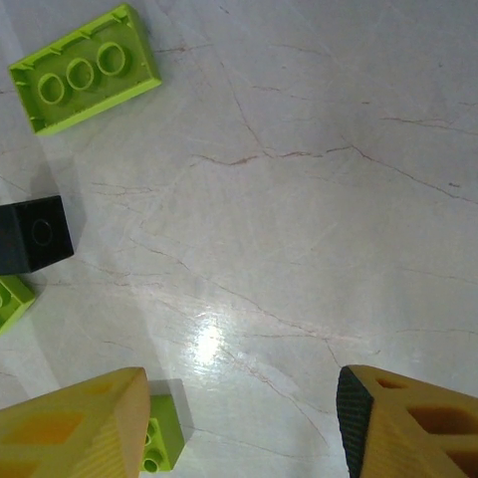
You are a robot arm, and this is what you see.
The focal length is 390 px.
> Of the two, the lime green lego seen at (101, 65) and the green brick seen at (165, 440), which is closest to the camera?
The lime green lego, it seems.
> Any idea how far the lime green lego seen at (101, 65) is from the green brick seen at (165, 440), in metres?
It's about 0.177 metres.
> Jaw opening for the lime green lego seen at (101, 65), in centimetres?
I'd put it at 3.3 centimetres.
